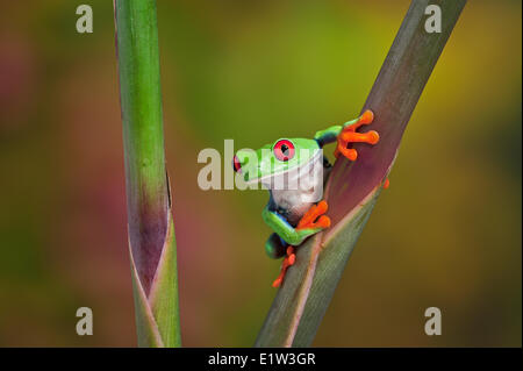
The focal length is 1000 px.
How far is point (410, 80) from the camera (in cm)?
22.8
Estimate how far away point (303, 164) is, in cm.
27.9
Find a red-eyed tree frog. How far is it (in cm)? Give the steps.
Location: (305, 180)
Endpoints: (272, 285), (365, 111)
Apparent size = sqrt((365 - 272)^2 + (285 - 111)^2) = 197 px
Physical size ≈ 5.5 cm
Distance from the camera = focal length * physical size / apparent size = 1000 * 5.5 / 197 = 27.9 cm
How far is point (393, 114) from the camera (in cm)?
23.0
